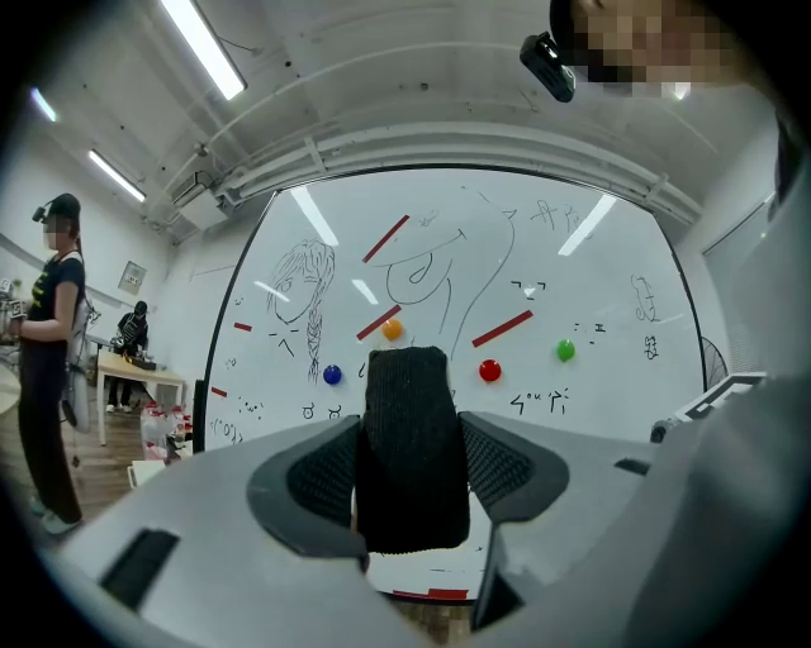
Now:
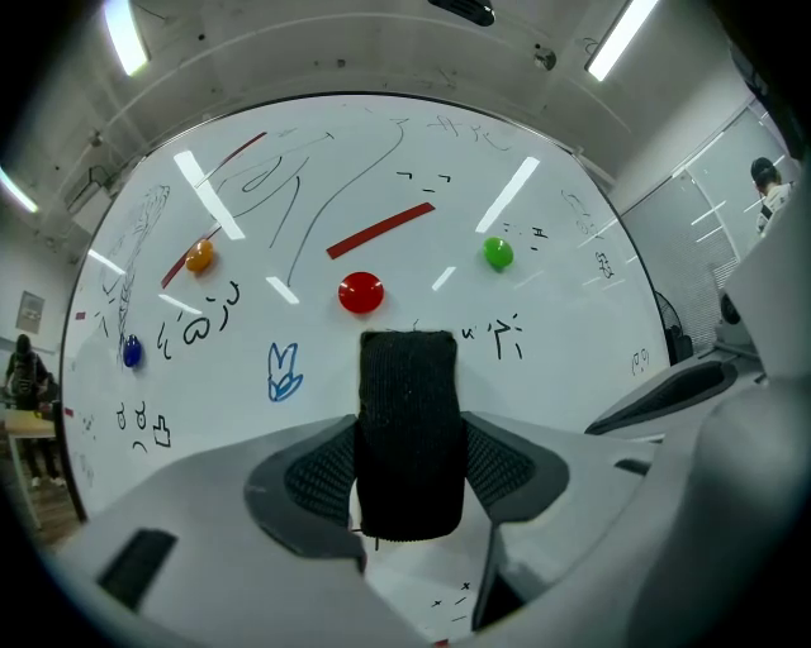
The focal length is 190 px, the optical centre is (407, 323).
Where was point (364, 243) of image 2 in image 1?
[491, 339]
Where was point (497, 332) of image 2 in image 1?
[553, 397]
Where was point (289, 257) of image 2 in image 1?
[451, 343]
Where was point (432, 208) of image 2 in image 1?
[531, 314]
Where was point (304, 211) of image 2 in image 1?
[457, 311]
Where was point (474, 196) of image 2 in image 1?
[559, 301]
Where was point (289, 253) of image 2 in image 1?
[451, 340]
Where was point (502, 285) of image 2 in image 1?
[564, 370]
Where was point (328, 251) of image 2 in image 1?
[473, 342]
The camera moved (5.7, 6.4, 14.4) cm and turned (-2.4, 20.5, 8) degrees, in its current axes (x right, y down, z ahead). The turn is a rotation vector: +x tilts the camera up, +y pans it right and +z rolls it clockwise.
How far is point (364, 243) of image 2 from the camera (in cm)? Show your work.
In image 1: (491, 339)
Lens distortion: small
Corrected for the turn = (491, 339) rotated by (2.4, -20.5, -8) degrees = (419, 324)
Shift in y = 324 − 243 = 81 px
Pixels from centre = 324 − 323 = 1 px
Depth = (focal length × move down − pixels from centre × move ahead) ÷ shift = (190 × 6.4 − 1 × 14.4) ÷ 81 = (1216 − 14.4) ÷ 81 = 1201.6 ÷ 81 = 14.8 cm
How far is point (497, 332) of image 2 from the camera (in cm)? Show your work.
In image 1: (553, 397)
Lens distortion: too large to triangulate
Depth by eye ≈ 14.0 cm
